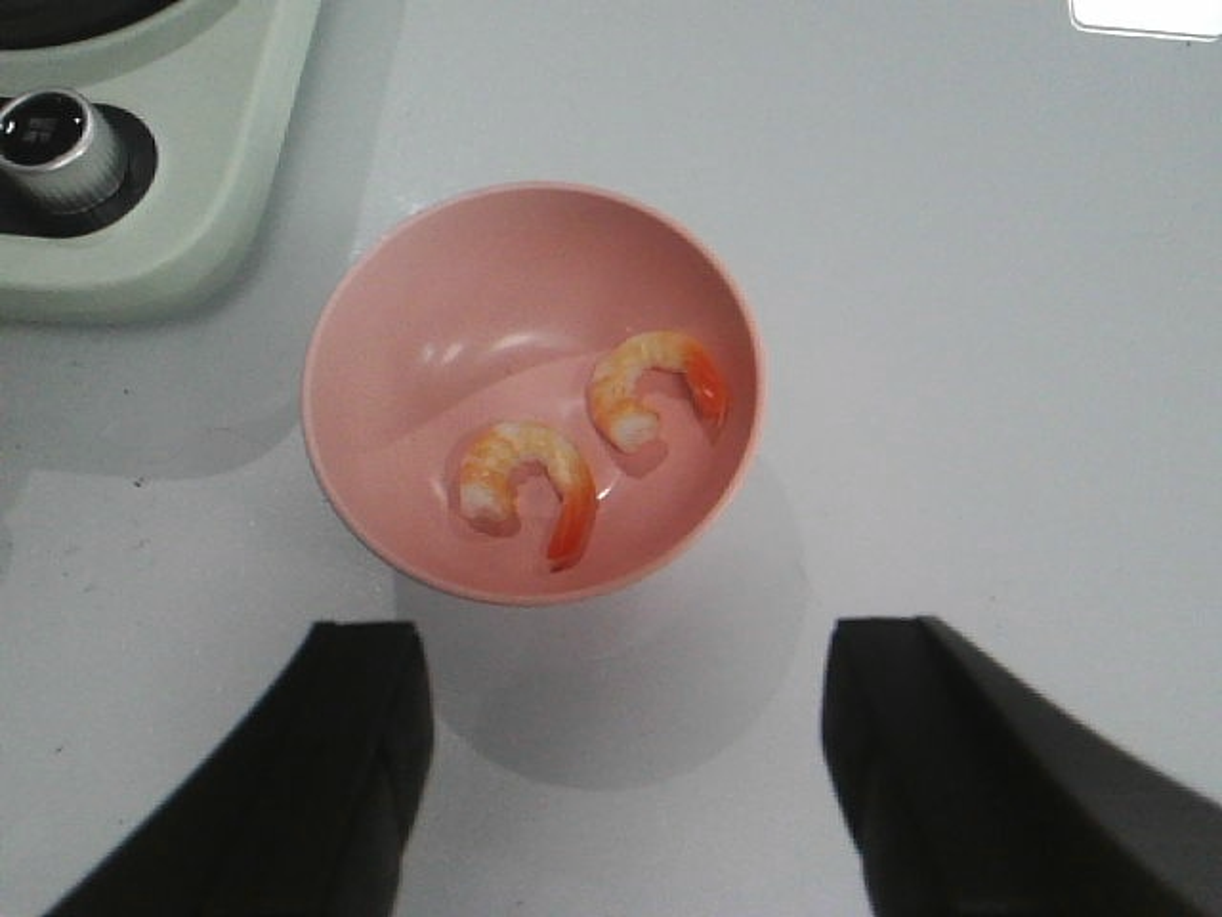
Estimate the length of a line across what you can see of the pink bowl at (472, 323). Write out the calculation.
True size ≈ 13.4 cm
Opposite edges: (376, 551), (691, 236)
Apparent size = √((691 - 376)² + (551 - 236)²) = 445 px
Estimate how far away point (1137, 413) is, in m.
0.333
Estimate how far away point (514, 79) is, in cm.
39.1
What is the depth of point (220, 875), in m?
0.073
